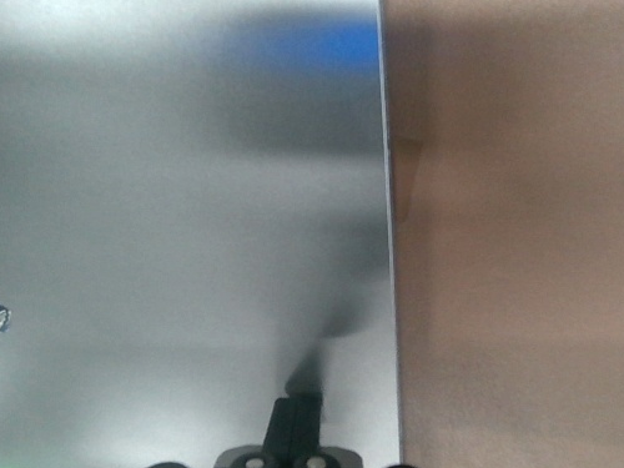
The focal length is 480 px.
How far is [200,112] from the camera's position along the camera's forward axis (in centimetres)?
12.8

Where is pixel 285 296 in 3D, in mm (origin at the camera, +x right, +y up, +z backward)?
(-8, -19, -145)

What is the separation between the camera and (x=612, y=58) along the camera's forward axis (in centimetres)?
10.6

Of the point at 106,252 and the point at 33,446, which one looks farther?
the point at 33,446

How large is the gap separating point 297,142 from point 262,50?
0.91 inches

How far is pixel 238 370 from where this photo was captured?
16.2cm

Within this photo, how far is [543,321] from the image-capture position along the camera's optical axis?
13.6 cm

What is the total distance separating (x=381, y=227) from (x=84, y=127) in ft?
0.287

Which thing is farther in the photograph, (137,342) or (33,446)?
(33,446)

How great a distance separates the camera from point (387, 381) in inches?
5.85

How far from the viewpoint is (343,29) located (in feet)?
0.363

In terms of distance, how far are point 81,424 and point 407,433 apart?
132 millimetres

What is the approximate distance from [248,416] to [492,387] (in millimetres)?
84

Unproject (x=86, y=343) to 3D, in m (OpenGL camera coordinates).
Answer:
(-0.081, -0.040, -0.176)

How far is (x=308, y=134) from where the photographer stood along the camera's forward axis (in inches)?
4.84

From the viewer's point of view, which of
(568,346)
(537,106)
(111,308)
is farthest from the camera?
(111,308)

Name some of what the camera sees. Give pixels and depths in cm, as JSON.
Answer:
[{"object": "lid", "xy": [156, 202], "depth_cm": 14.3}]

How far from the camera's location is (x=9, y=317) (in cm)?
18.1
